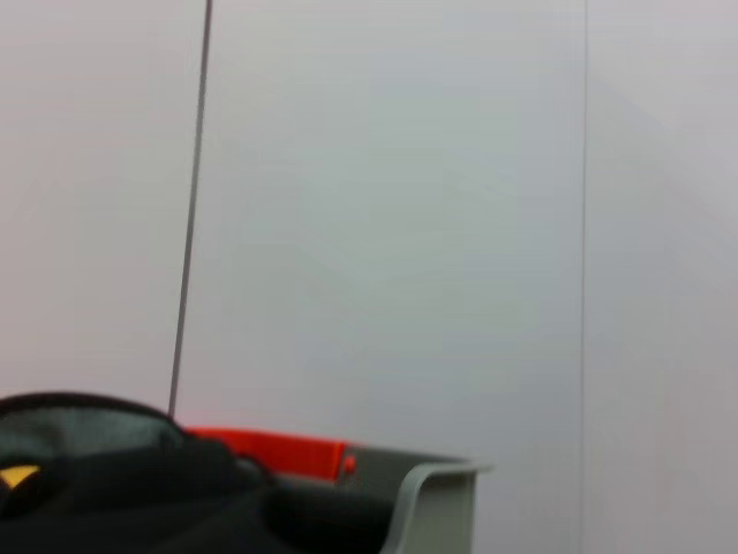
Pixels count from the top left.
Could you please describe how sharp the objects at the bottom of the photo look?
Blurry and out of focus
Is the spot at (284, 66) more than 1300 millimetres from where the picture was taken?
no
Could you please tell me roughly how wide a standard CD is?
A standard CD is about 12 centimetres across.
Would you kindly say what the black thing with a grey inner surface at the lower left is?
It looks like a soft, padded fabric item, possibly a bag, though I can't be certain.
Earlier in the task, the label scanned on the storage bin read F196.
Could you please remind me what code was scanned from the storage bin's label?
F196
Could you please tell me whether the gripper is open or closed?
I can't tell, because no gripper fingers can be clearly made out in this photo.
